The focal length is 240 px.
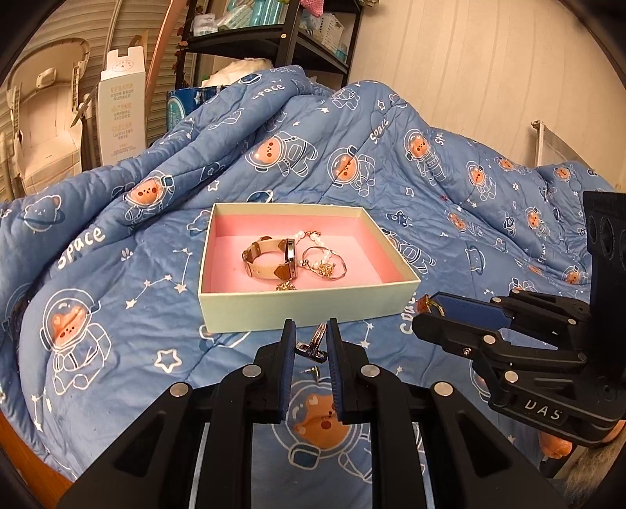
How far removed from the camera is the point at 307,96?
0.413 metres

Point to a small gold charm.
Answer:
(285, 286)

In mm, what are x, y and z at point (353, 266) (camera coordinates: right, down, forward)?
(52, 3, 299)

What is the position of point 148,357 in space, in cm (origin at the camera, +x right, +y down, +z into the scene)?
(-13.0, 7.4, 14.7)

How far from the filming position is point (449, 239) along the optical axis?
404 millimetres

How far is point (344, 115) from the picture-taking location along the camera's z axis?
0.370m

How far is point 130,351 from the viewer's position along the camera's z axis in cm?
14.3

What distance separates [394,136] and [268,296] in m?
0.446

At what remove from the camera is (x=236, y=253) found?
0.910 ft

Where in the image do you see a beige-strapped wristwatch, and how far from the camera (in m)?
[270,258], 0.281 m

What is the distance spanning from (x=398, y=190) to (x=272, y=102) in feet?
1.007

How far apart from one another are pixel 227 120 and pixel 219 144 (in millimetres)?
51

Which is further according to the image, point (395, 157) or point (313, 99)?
point (395, 157)

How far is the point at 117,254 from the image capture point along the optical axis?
211 millimetres

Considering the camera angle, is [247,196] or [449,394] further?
[247,196]

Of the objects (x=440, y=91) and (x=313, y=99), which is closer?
(x=313, y=99)

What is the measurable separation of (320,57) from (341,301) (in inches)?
40.70

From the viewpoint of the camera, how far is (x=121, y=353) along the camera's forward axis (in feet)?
0.453

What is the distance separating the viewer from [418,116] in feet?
1.449

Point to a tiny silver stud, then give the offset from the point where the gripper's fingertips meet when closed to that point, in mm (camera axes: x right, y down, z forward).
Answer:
(311, 370), offset (-1, 51, 49)

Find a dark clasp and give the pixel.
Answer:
(315, 342)
